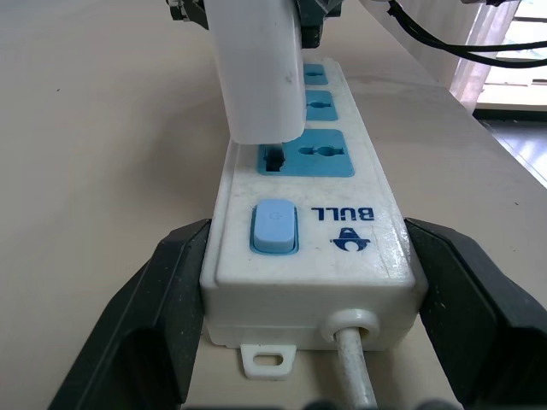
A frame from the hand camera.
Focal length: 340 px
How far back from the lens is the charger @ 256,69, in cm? 8.5 cm
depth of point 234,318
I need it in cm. 8.8 cm
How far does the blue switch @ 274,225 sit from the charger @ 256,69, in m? 0.040 m
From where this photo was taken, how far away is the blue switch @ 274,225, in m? 0.090 m
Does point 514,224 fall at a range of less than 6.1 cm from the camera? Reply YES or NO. NO
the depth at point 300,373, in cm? 9.4 cm
